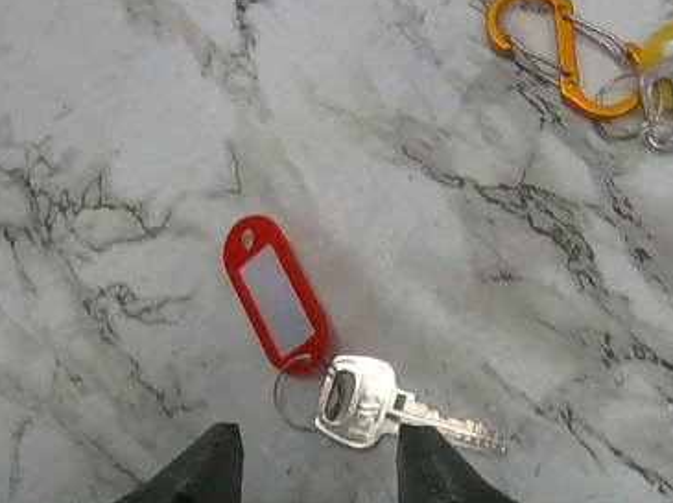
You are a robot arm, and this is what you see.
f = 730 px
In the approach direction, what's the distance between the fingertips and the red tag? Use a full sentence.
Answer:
Along where the gripper points, the separation between its tips and the red tag is 5.8cm.
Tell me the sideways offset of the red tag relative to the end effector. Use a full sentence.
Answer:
The left-right offset of the red tag with respect to the end effector is 1.1cm left.
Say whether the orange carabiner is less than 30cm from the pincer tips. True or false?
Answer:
true
